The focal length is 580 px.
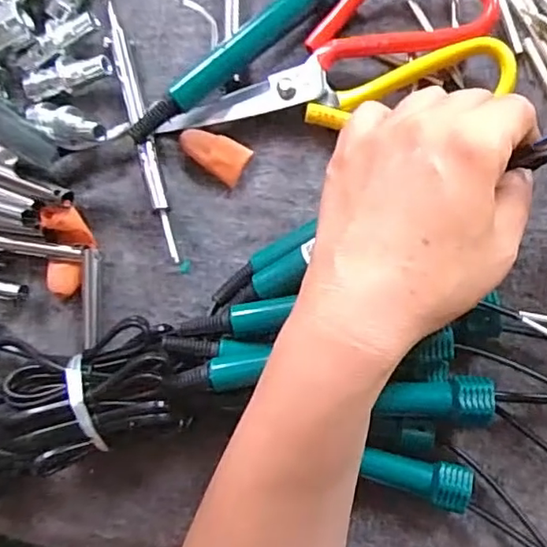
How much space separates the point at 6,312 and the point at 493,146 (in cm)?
29.6

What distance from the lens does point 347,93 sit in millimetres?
331

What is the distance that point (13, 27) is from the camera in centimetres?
34.5

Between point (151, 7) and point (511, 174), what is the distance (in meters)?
0.234

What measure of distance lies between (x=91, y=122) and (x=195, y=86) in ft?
0.212

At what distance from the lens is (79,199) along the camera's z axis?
342 millimetres

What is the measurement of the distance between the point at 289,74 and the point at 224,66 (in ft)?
0.126

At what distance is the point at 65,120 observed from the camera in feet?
1.128

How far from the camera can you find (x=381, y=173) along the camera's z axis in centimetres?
23.5

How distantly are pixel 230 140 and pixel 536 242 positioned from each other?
18.2 cm

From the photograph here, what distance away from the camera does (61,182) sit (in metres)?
0.350

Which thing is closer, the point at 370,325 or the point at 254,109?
the point at 370,325

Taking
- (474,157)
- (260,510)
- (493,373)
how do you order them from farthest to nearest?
(493,373), (260,510), (474,157)

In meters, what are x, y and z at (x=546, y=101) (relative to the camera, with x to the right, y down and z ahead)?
(0.153, -0.096, 0.321)

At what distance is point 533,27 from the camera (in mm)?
324

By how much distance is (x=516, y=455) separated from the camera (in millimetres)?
302

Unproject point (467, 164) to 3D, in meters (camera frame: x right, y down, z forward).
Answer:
(0.074, -0.041, 0.219)

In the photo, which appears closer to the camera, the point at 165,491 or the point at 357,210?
the point at 357,210

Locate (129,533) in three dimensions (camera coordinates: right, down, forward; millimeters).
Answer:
(-82, 149, 328)

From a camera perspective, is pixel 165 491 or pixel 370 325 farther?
pixel 165 491

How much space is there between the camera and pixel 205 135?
0.342 meters

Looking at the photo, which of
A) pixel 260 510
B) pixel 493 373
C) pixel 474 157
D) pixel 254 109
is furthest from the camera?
pixel 254 109

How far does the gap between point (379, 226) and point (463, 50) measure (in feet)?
0.485
